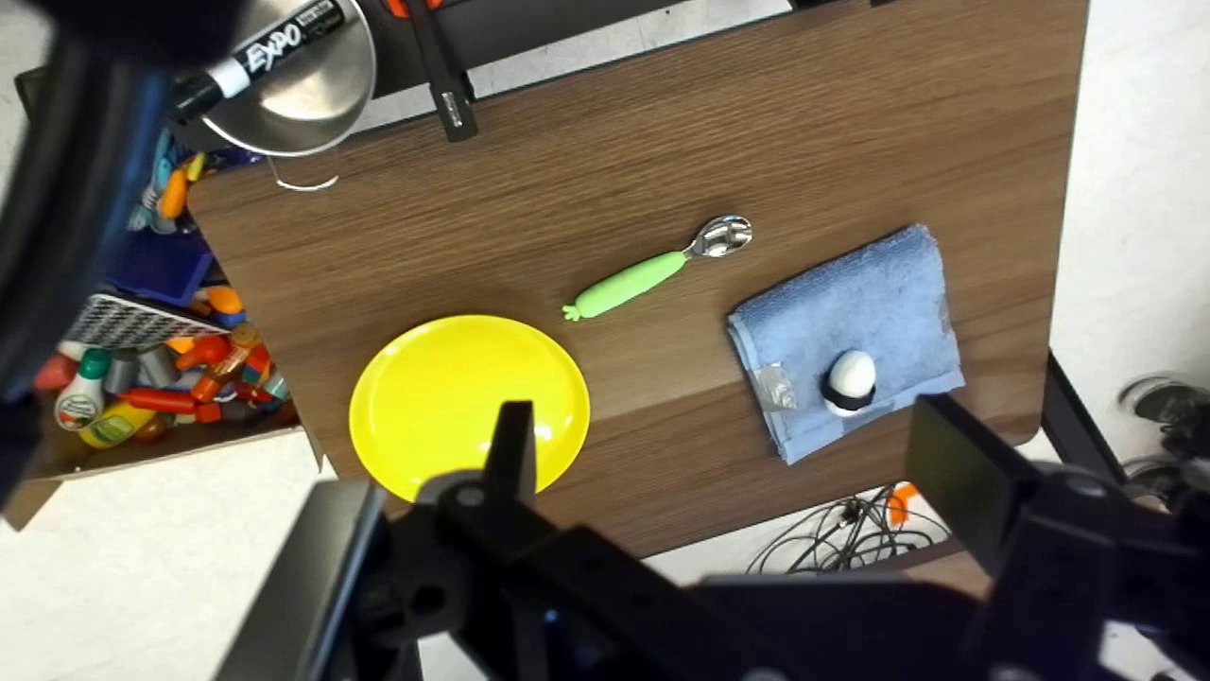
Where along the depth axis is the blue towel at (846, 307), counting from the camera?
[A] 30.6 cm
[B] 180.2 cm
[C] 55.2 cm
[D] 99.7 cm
C

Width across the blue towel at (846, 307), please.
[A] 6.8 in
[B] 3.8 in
A

